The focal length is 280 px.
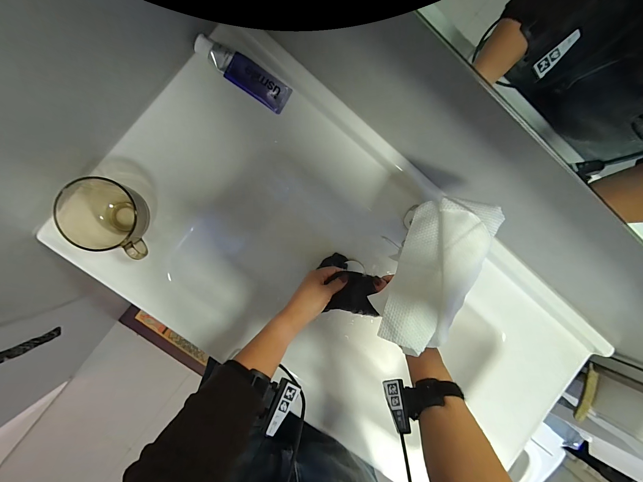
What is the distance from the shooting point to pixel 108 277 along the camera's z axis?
0.455m

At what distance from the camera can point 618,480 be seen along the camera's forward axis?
38.13 inches

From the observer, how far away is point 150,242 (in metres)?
0.470

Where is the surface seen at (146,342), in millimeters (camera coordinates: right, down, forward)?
(-803, 464, 1268)

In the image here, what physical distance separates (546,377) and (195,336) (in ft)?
2.393

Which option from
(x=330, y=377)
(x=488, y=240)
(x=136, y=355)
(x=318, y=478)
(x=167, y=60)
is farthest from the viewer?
(x=136, y=355)

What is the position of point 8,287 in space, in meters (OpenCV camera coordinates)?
(-0.563, 0.083, 0.497)

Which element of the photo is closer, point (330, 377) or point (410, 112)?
point (410, 112)

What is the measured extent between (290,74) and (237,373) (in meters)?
0.472

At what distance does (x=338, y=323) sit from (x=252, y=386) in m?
0.365

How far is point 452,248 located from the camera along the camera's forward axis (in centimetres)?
33.6

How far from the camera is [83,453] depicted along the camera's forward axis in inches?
47.04

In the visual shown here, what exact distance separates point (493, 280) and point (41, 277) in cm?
93.9

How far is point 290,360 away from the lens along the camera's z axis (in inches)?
21.17

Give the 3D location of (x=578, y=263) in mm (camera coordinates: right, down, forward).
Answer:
(413, 36, 444)

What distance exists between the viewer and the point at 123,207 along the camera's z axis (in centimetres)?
46.0

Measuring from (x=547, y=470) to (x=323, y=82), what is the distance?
1475mm

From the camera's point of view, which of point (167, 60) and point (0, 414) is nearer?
point (167, 60)

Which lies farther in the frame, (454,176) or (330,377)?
(330,377)

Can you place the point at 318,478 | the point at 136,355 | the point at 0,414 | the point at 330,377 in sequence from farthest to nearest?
the point at 136,355 → the point at 0,414 → the point at 330,377 → the point at 318,478

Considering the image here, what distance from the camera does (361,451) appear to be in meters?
0.533

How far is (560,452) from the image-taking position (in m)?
1.002

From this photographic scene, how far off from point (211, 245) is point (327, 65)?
38.1 cm
